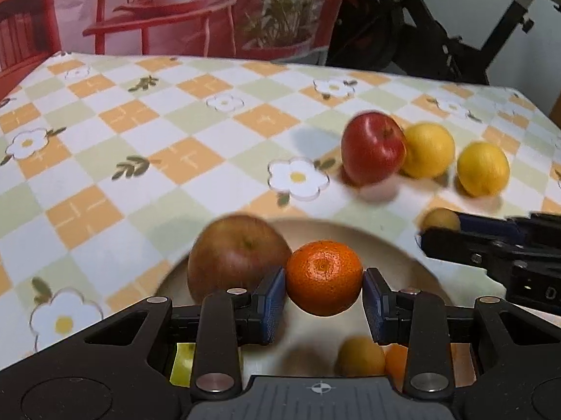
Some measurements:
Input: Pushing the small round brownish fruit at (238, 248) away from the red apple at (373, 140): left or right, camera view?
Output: left
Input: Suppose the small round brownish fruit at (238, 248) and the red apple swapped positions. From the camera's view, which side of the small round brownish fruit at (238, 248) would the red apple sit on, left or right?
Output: left
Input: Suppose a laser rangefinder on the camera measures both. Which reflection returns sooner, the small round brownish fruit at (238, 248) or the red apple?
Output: the small round brownish fruit
